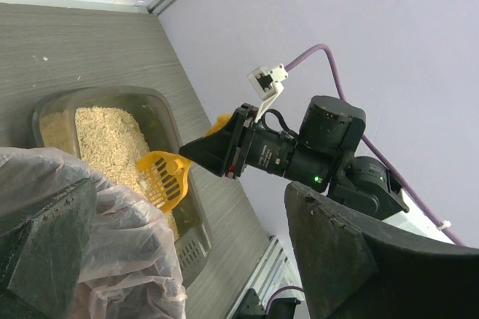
### Give me the side offset to the orange scoop @ column 166, row 180, measured from the fingertips.
Left 4.2 centimetres.

### find the forward offset of the orange scoop @ column 166, row 180 from the fingertips along the tool axis
19.9 centimetres.

